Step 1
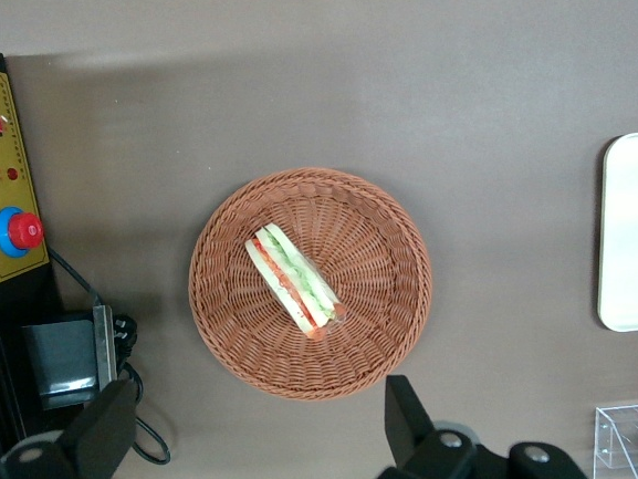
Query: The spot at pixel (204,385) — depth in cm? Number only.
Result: 60.2
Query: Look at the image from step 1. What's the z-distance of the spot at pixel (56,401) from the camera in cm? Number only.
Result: 52.2
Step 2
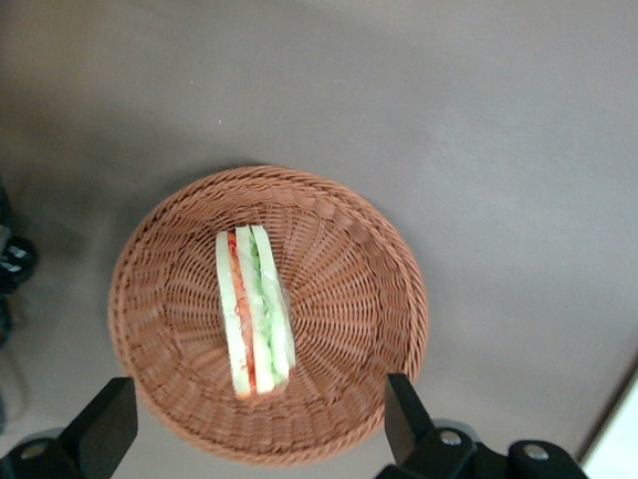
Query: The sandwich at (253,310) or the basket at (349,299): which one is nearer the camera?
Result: sandwich
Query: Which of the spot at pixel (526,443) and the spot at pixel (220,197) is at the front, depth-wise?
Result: spot at pixel (526,443)
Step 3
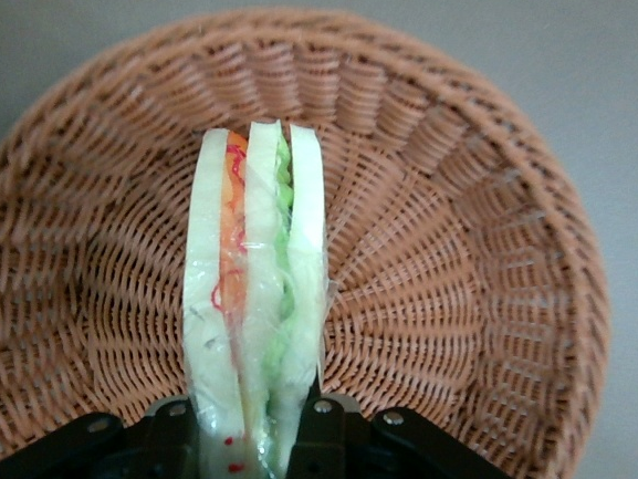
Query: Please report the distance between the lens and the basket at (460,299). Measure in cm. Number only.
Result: 22.5
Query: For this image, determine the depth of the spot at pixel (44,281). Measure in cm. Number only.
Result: 21.1
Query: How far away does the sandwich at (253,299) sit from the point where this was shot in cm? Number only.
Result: 13.6
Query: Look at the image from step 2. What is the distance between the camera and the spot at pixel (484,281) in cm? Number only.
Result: 43.9
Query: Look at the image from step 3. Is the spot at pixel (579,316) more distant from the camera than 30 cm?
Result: No
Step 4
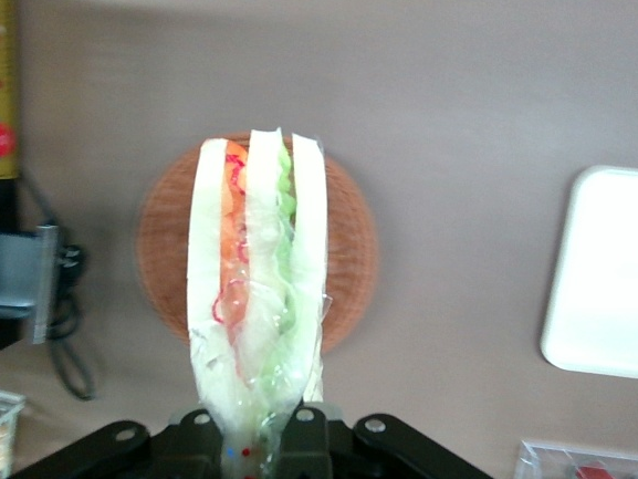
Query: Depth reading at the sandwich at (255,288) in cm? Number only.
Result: 13.4
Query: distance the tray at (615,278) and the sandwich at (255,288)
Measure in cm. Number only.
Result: 57.6
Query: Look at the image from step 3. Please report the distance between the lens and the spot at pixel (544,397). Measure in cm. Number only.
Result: 20.0
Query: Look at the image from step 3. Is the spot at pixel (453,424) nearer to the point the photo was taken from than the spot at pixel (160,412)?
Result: No
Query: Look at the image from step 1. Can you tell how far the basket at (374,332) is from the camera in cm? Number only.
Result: 57.1
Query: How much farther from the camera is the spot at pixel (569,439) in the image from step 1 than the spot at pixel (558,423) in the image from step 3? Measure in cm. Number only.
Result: 43.1
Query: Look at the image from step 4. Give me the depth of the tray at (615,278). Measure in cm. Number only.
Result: 54.7
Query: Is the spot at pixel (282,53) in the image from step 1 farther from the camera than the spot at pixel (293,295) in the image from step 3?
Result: Yes
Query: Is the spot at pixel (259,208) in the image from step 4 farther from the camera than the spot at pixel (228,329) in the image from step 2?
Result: No
